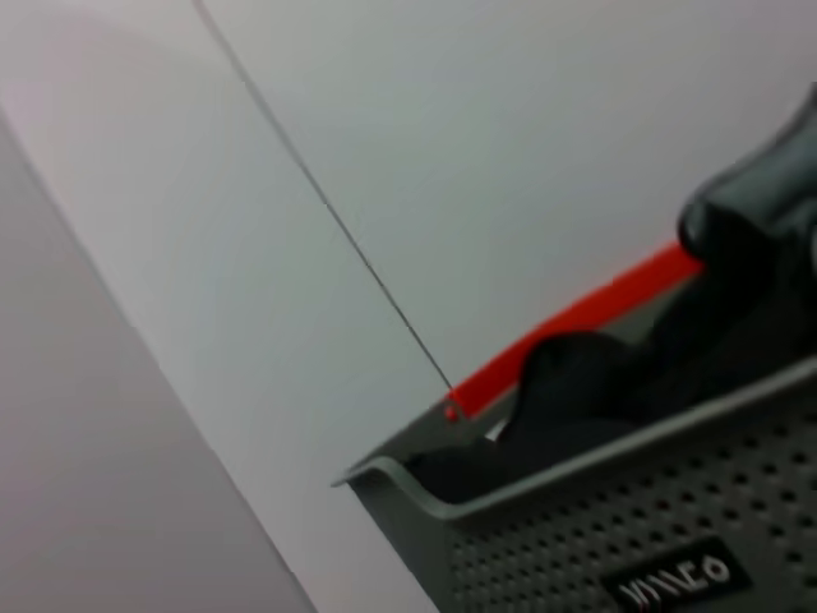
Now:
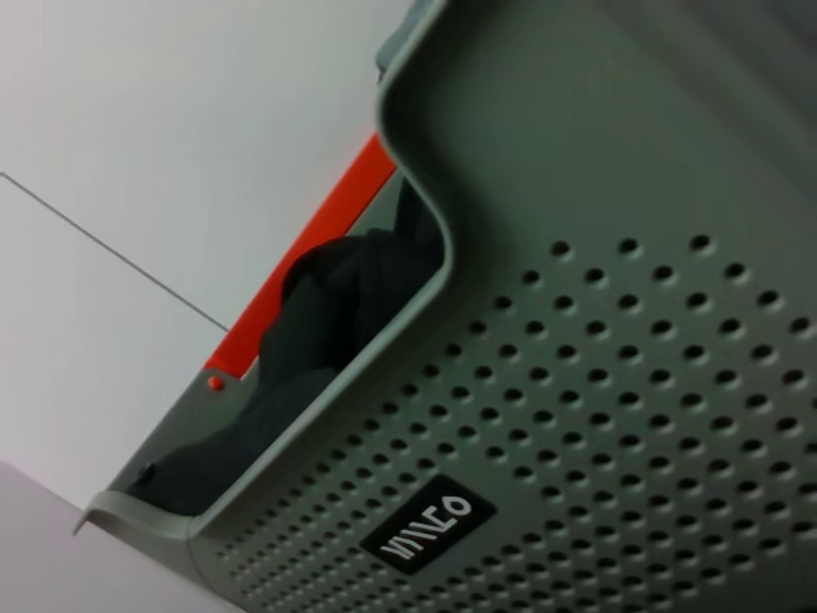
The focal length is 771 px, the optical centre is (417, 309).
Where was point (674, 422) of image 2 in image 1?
out of view
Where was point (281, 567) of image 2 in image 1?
[507, 576]
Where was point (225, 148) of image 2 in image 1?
[511, 226]
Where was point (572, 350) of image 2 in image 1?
out of view
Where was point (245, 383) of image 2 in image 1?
[476, 424]
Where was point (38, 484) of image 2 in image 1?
[216, 458]
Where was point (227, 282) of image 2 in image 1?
[462, 338]
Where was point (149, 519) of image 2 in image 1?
[416, 492]
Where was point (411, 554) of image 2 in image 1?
[646, 602]
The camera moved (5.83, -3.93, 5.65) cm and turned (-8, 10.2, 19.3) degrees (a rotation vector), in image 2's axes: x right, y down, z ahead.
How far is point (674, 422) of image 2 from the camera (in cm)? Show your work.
In image 1: out of view, so can't triangulate
Depth ≈ 19.5 cm
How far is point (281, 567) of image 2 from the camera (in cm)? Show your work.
In image 1: (507, 576)
Lens distortion: small
Corrected for the turn = (507, 576) rotated by (8, -10.2, -19.3) degrees = (433, 440)
Shift in x = 433 - 281 = 152 px
Pixels from centre = 433 - 417 = 16 px
Depth = (focal length × move right - pixels from centre × move ahead) / shift = (771 × 5.83 - 16 × 5.65) / 152 = (4494.93 - 90.4) / 152 = 4404.53 / 152 = 29.0 cm
